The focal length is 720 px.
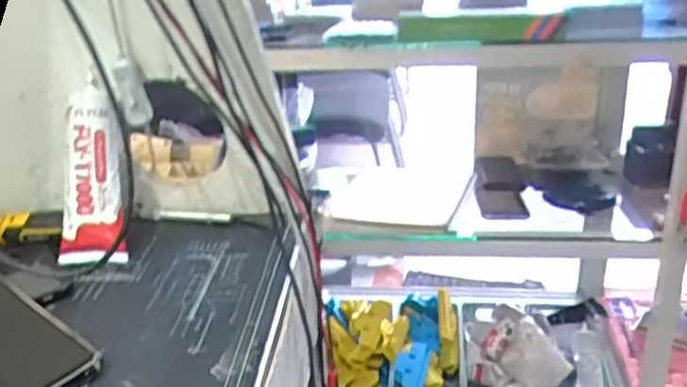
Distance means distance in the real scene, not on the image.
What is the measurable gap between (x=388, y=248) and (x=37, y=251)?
0.549m

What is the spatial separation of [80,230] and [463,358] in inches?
26.78

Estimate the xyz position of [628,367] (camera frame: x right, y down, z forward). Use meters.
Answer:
(0.455, 0.277, 1.143)

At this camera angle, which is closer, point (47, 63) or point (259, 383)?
point (259, 383)

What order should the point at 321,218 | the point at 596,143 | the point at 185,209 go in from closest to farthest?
the point at 185,209 → the point at 321,218 → the point at 596,143

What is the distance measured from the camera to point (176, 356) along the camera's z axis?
19.30 inches

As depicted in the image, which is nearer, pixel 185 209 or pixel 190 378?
pixel 190 378

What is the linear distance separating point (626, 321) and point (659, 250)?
303 mm

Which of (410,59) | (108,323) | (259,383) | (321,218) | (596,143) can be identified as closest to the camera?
(259,383)

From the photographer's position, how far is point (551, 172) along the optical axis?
1190mm

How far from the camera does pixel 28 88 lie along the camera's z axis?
0.655 metres

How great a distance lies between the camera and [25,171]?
683 mm

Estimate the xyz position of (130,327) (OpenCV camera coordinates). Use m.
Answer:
(-0.156, 0.098, 0.525)

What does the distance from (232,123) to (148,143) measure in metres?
0.090

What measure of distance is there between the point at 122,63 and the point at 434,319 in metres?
0.760

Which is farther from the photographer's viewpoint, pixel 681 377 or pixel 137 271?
pixel 681 377

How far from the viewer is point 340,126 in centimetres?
225.4

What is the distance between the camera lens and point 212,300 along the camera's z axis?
550 millimetres

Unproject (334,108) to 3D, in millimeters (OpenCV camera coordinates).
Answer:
(-28, -262, 2202)

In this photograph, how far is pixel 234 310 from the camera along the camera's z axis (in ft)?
1.753

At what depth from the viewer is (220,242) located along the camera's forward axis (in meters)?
0.636

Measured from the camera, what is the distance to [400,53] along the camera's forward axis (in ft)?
3.525

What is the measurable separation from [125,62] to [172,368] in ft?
0.936
